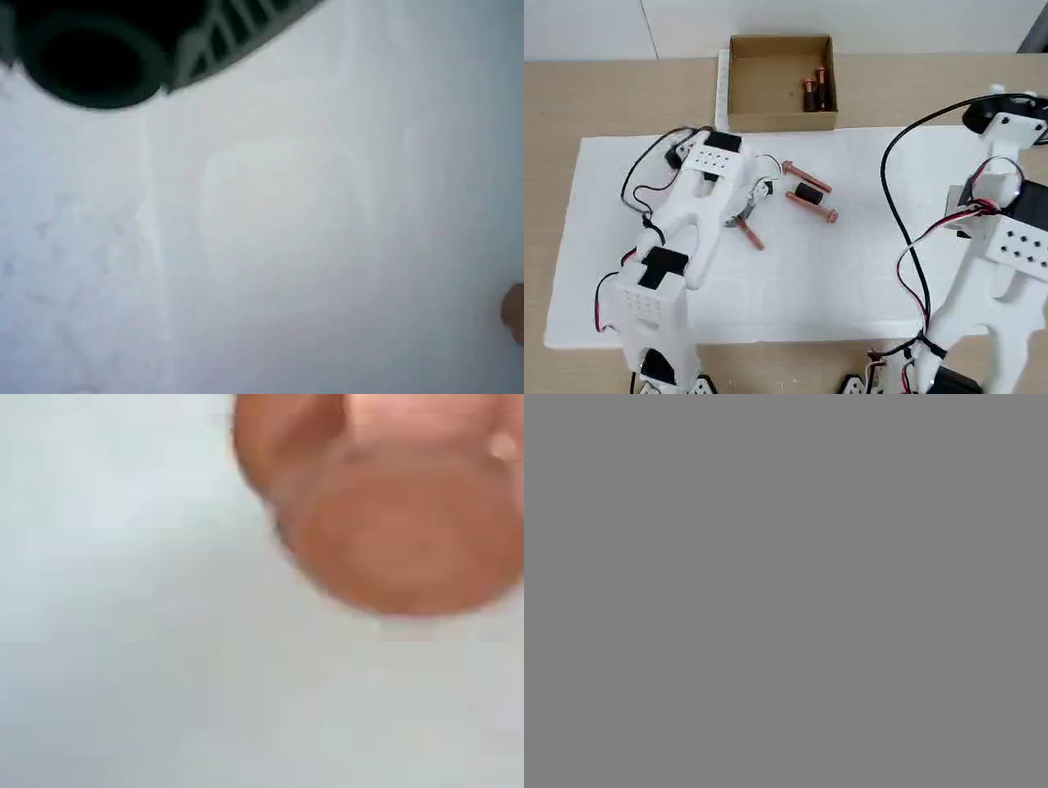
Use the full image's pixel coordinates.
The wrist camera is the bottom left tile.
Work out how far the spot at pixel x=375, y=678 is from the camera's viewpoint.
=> Approx. 13.9 cm
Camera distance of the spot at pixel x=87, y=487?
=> Approx. 12.4 cm
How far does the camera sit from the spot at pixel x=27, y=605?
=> Approx. 13.7 cm
